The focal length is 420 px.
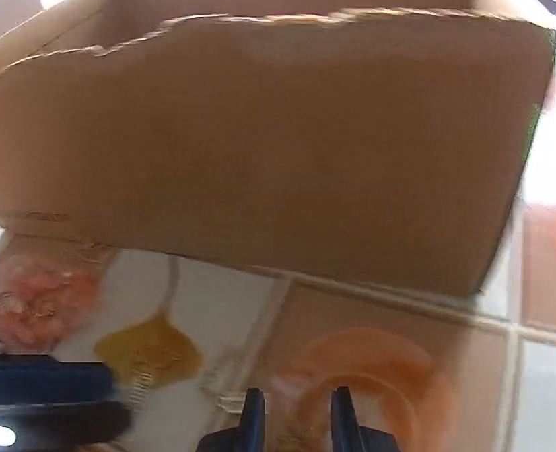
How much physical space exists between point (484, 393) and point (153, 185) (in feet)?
0.496

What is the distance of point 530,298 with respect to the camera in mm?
151

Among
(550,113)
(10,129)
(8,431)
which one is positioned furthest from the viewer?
(550,113)

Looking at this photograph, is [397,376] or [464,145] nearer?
[464,145]

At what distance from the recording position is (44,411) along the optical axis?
10.8 cm

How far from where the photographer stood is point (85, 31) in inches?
11.69

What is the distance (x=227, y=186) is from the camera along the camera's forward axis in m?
0.153

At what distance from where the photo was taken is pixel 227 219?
0.167m

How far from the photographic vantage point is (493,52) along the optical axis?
0.286 ft

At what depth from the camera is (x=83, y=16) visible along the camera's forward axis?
0.952 feet

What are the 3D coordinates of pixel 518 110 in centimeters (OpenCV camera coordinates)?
(6.3, -3.4, 9.5)

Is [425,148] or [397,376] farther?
[397,376]

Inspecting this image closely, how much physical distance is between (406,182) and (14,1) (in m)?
1.145

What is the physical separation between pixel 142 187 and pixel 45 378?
85 mm

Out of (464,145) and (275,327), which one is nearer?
(464,145)

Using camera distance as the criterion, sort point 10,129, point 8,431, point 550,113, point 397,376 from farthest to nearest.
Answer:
point 550,113
point 10,129
point 397,376
point 8,431

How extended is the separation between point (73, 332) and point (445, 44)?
7.32 inches

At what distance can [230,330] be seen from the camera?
0.162 m

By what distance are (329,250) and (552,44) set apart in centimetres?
11.1

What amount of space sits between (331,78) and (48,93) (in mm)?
107

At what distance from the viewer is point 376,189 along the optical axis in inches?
5.21

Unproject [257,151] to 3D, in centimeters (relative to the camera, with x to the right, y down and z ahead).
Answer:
(-0.7, -2.5, 13.6)

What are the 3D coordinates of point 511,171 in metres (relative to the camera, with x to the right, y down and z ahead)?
(0.069, -0.019, 0.110)
